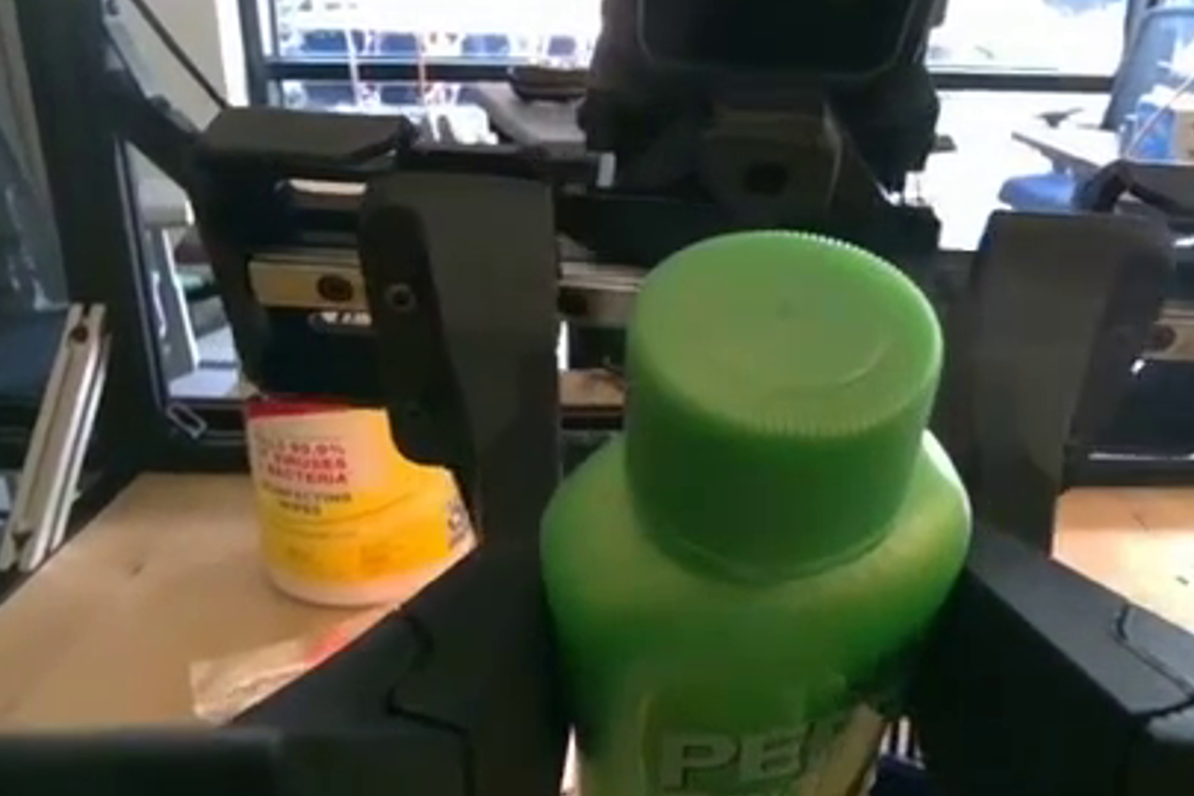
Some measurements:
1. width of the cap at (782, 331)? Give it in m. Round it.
Maybe 0.02 metres.
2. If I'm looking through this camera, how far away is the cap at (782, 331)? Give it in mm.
67 millimetres, roughly.
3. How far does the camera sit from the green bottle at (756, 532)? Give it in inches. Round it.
The green bottle at (756, 532) sits about 3 inches away.
